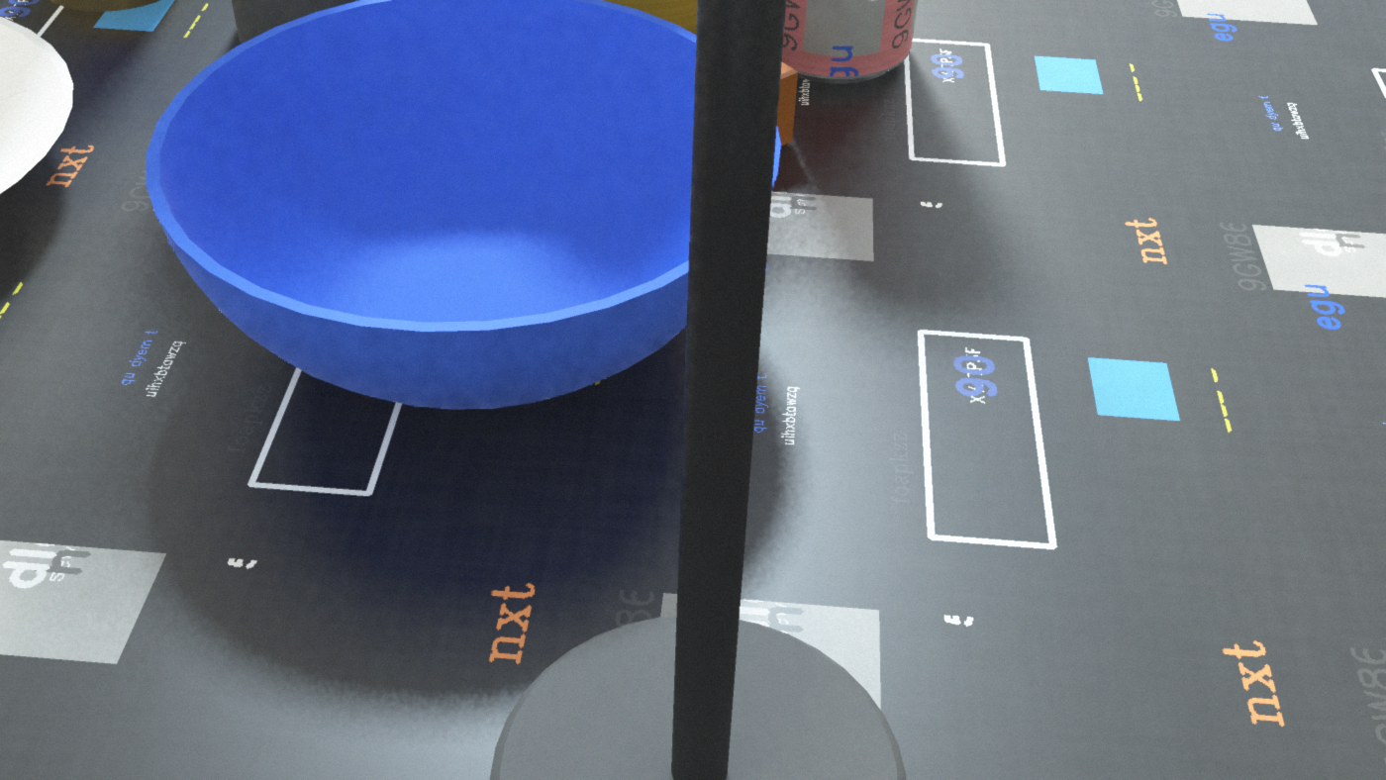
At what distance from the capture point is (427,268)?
410 mm

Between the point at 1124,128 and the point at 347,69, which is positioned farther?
the point at 1124,128

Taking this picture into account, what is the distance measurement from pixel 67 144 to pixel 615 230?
17.2cm

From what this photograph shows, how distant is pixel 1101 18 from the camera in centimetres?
53.5

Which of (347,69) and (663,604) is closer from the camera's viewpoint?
(663,604)

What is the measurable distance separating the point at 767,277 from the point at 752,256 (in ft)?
0.704

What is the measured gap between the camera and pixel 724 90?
18.7 cm

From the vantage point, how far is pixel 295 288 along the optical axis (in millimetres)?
392

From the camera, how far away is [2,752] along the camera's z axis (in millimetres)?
298

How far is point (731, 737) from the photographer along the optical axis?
0.296 m

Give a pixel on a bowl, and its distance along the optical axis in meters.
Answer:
(442, 194), 0.430 meters

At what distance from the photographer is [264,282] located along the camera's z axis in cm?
38.4

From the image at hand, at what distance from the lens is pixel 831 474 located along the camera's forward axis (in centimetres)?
36.2

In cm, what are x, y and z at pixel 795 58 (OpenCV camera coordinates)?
(3.3, -10.6, 49.0)

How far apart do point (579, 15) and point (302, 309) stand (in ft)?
0.475

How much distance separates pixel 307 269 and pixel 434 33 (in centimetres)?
7.8

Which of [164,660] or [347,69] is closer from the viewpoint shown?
[164,660]

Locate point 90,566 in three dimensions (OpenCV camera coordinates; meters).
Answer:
(-0.131, 0.038, 0.334)
